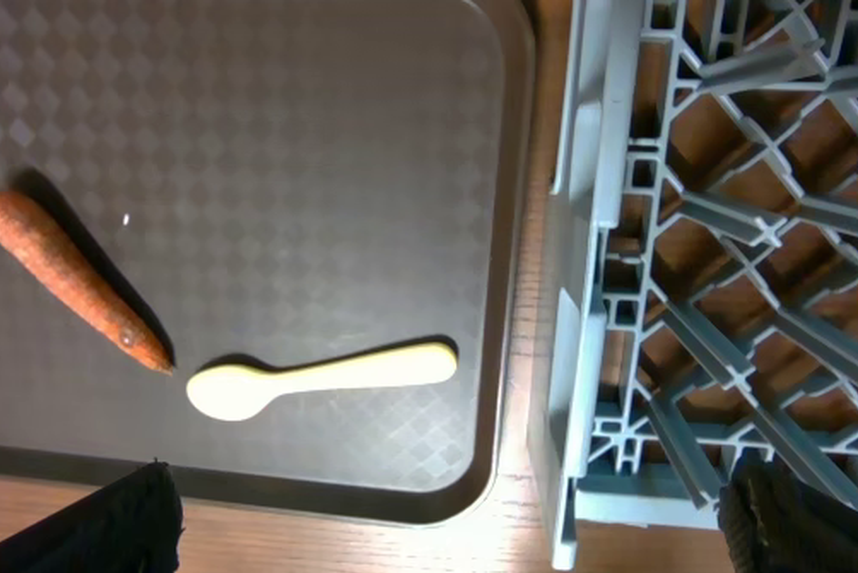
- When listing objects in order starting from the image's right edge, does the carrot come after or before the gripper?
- after
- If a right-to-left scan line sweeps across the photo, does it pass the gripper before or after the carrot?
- before
